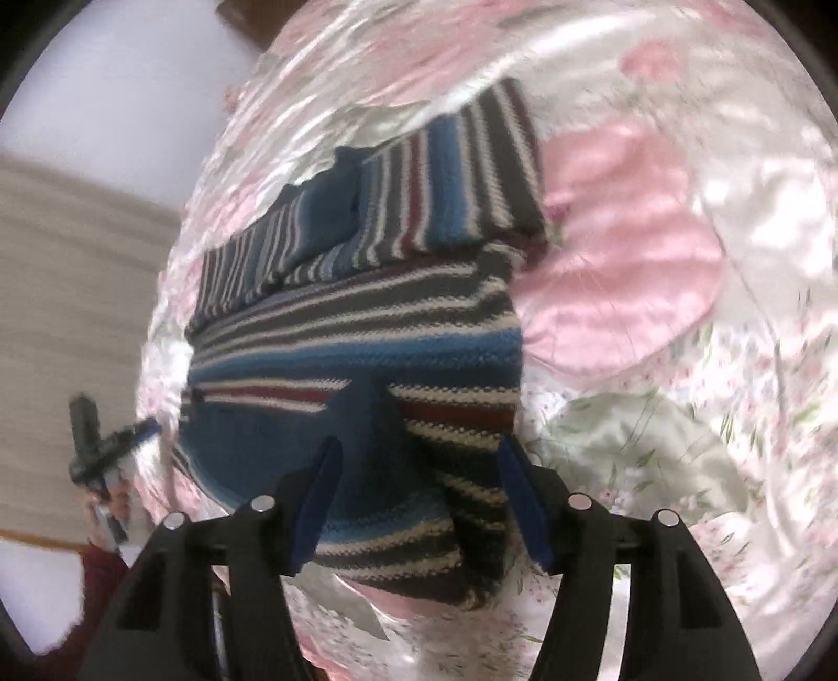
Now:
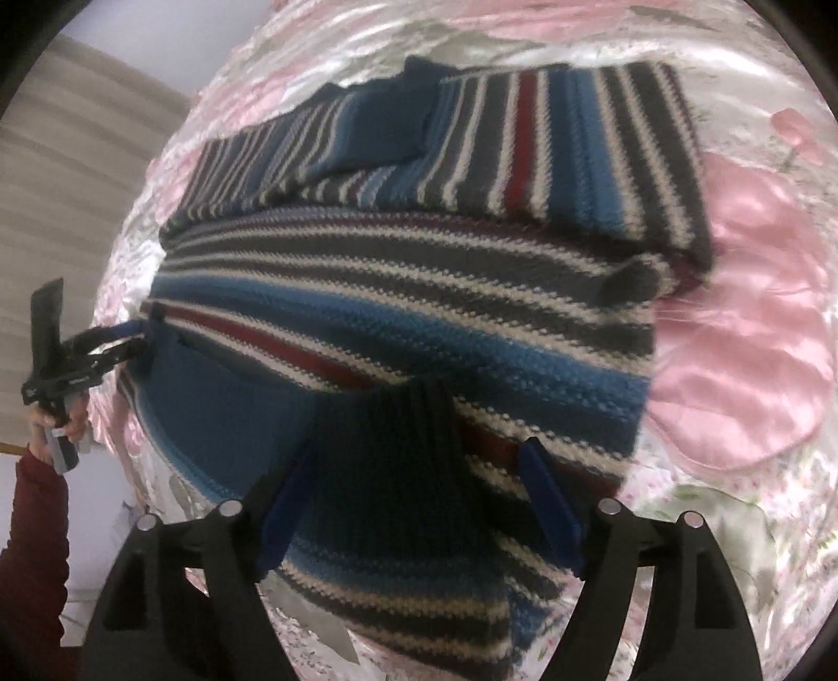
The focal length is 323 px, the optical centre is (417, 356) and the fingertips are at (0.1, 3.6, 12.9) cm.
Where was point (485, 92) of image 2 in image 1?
[389, 165]
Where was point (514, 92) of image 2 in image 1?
[407, 157]
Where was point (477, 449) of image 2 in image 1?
[414, 415]
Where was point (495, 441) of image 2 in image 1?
[423, 406]
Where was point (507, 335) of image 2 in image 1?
[417, 335]
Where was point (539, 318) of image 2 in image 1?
[433, 317]
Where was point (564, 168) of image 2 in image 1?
[438, 206]
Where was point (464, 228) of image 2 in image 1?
[387, 274]
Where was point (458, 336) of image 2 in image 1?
[391, 347]
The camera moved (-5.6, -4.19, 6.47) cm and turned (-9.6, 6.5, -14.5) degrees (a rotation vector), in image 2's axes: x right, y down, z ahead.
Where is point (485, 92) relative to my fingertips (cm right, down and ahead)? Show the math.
Match in image 1: (389, 165)
Lens distortion: too large to triangulate
Depth ~ 18.7 cm
Right of the camera ~ 5.3 cm
Down from the camera ~ -20.8 cm
From the fingertips = (right, down, depth) - fingertips = (5.3, -20.8, 18.7) - (0.1, 3.6, 12.9) = (5.2, -24.4, 5.8) cm
Between the fingers? no
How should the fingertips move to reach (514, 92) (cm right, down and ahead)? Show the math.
Match in image 1: (407, 157)
Lens distortion: too large to triangulate
Depth ~ 17.5 cm
Right of the camera ~ 7.3 cm
Down from the camera ~ -20.0 cm
From the fingertips = (right, down, depth) - fingertips = (7.3, -20.0, 17.5) - (0.1, 3.6, 12.9) = (7.2, -23.6, 4.6) cm
Between the fingers? no
